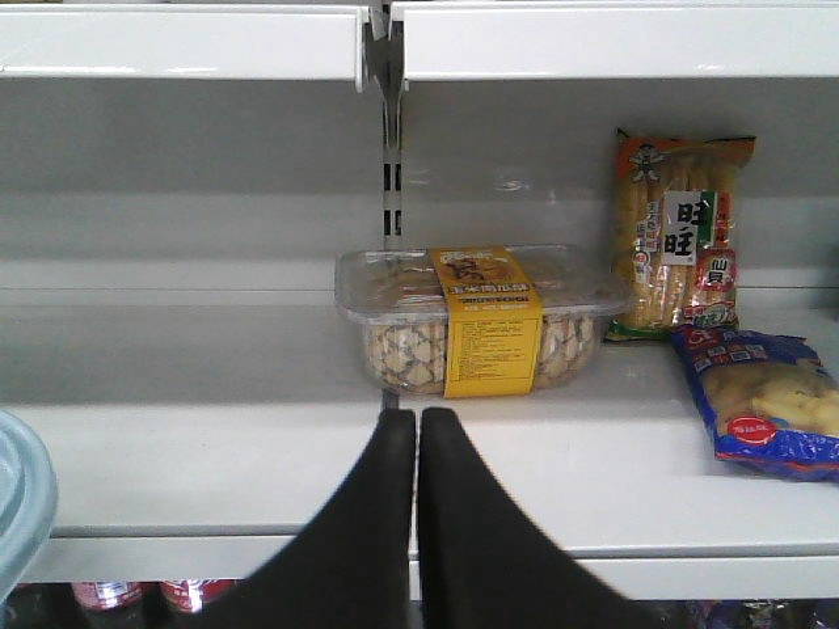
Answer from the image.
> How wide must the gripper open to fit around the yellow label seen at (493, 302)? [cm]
7.3 cm
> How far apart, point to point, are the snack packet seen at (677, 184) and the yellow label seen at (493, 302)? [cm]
24.6 cm
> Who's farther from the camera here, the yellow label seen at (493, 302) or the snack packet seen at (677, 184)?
the snack packet
